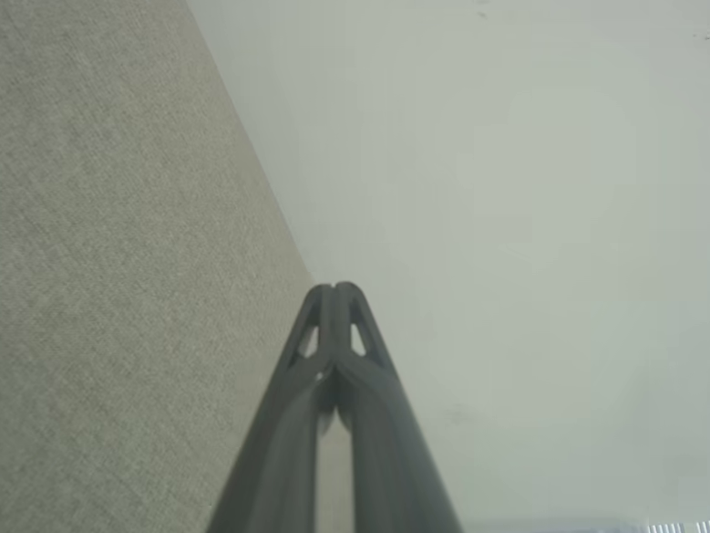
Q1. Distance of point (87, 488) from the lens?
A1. 0.171 meters

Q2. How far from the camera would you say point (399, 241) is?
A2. 0.686 meters

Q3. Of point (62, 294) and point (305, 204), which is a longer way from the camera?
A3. point (305, 204)

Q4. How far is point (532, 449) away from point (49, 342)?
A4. 0.997 meters

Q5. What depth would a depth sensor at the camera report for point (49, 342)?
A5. 0.166 meters

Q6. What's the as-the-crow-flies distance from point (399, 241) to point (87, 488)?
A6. 0.558 meters

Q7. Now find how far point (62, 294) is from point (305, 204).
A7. 0.498 meters

